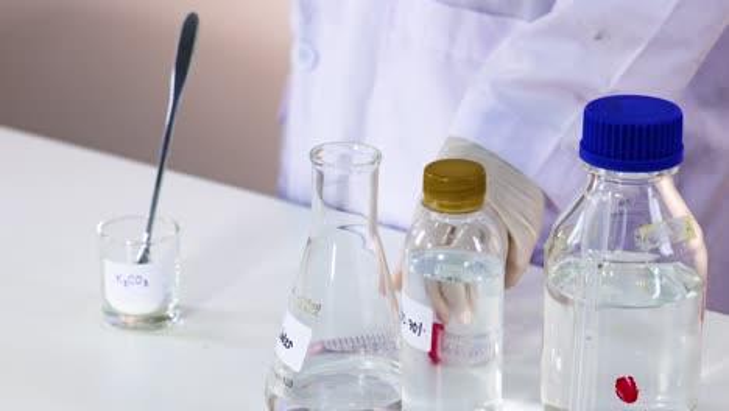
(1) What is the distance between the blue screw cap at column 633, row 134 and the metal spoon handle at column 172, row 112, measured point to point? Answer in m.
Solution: The distance is about 0.366 meters.
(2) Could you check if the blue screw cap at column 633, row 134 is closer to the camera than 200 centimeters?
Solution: yes
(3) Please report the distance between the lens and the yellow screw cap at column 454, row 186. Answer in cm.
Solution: 106.3 centimeters, roughly.
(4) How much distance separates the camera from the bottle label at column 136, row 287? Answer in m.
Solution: Estimated at 1.259 meters.
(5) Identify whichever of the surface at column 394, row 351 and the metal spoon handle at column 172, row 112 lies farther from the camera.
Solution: I think the metal spoon handle at column 172, row 112.
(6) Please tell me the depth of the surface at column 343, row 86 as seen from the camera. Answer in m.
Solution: 1.546 meters or so.
